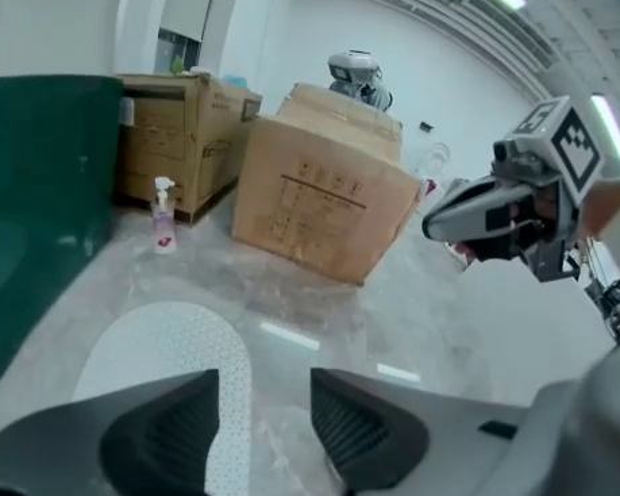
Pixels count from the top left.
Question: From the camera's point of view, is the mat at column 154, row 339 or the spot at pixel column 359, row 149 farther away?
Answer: spot at pixel column 359, row 149

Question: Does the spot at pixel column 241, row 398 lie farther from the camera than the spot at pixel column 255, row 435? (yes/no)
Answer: yes

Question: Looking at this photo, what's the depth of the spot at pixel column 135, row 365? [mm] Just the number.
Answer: 283

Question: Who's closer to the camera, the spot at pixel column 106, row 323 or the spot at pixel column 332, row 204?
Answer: spot at pixel column 106, row 323

